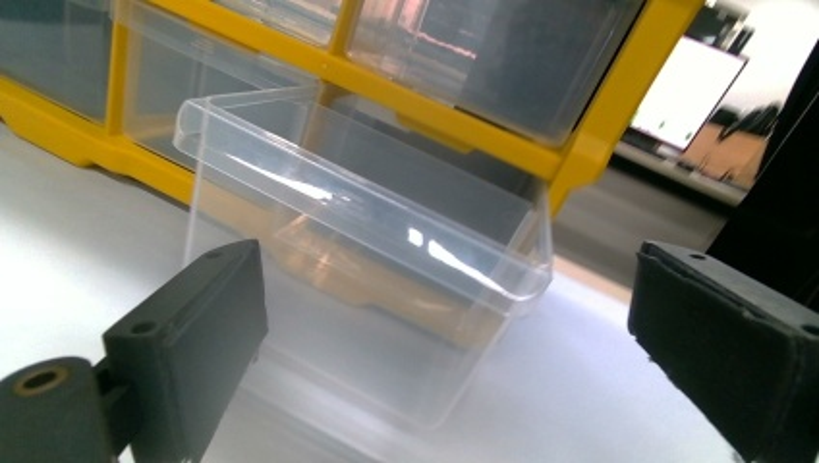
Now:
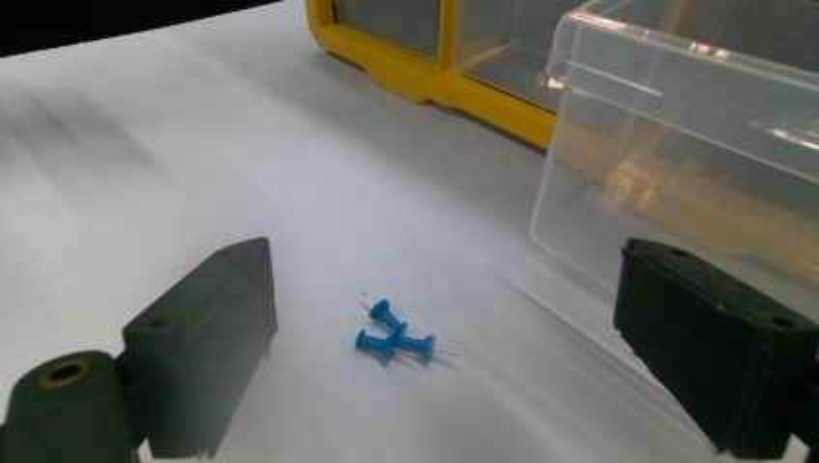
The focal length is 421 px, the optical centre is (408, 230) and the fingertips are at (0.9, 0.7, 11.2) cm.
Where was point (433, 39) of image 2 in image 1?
[102, 103]
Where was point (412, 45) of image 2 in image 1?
[78, 105]
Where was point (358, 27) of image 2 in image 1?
[5, 74]
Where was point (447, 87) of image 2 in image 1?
[115, 153]
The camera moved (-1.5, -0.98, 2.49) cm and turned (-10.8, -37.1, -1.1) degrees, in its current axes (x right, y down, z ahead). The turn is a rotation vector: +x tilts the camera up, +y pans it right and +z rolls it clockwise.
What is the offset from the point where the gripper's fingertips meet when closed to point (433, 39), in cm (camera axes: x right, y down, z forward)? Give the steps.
Same point in image 1: (102, 103)
Lens distortion: small, but the parallax is too slight for a reliable depth
Estimated depth ≈ 26.3 cm
Right of the camera = (x - centre x) × depth / focal length = (433 - 408) × 26.3 / 421 = 1.6 cm
Down from the camera = (y - centre y) × depth / focal length = (39 - 230) × 26.3 / 421 = -11.9 cm
Offset = (right, down, depth) - fingertips = (1.6, -11.9, 26.3) - (0.9, 0.7, 11.2) = (0.7, -12.6, 15.1) cm
Between the fingers? no
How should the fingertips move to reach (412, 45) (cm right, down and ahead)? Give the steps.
Same point in image 1: (78, 105)
Lens distortion: small, but the parallax is too slight for a reliable depth
Estimated depth ≈ 28.0 cm
Right of the camera = (x - centre x) × depth / focal length = (412 - 408) × 28.0 / 421 = 0.3 cm
Down from the camera = (y - centre y) × depth / focal length = (45 - 230) × 28.0 / 421 = -12.3 cm
Offset = (right, down, depth) - fingertips = (0.3, -12.3, 28.0) - (0.9, 0.7, 11.2) = (-0.6, -13.0, 16.8) cm
Between the fingers? no
